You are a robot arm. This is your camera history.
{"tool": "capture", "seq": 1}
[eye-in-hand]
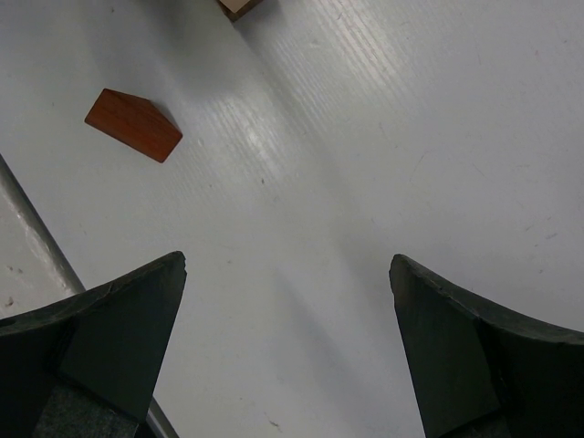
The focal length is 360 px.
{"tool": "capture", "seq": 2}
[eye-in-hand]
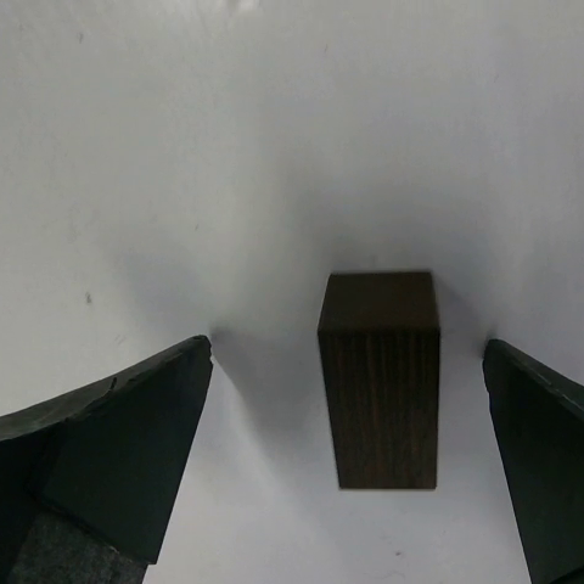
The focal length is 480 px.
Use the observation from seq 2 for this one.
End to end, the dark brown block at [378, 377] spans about 6.3 centimetres.
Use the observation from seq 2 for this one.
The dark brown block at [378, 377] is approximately 2.8 centimetres in width.
